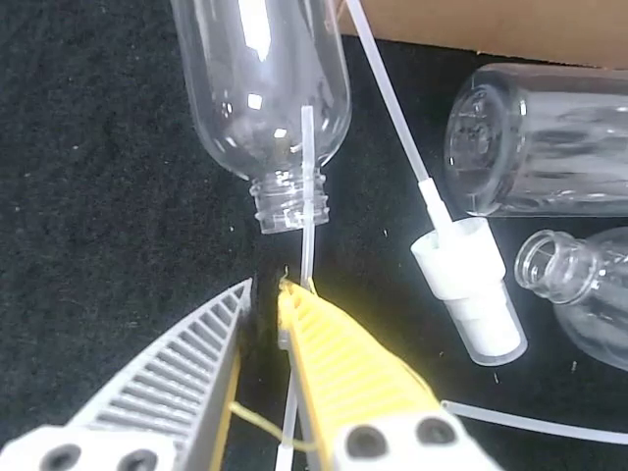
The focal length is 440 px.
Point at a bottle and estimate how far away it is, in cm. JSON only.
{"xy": [262, 59], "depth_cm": 10.5}
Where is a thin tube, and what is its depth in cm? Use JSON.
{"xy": [461, 409], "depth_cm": 14.6}
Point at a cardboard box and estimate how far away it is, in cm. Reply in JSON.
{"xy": [535, 36], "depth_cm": 14.1}
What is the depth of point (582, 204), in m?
0.128
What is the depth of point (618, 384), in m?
0.152
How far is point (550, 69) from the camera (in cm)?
12.5
